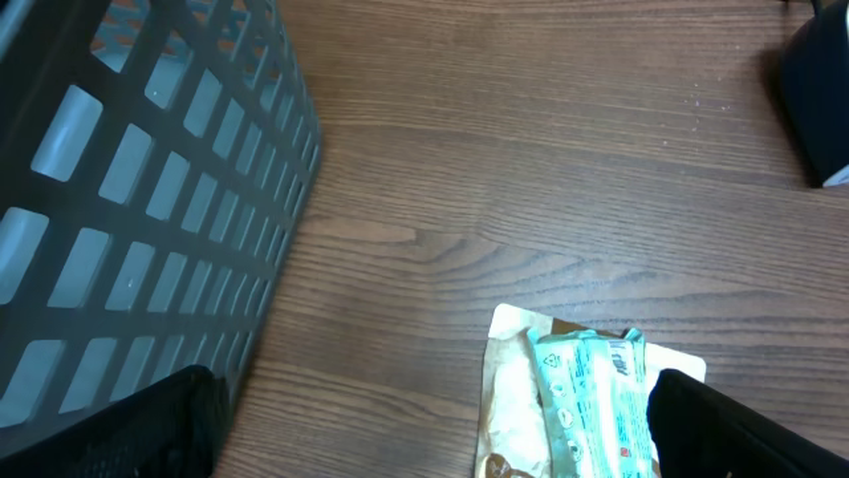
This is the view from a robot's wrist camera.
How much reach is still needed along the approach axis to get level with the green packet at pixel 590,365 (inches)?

about 5.8in

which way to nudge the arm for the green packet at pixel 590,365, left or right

right

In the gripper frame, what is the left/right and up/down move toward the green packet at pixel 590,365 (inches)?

right by 4.3in, then down by 5.0in

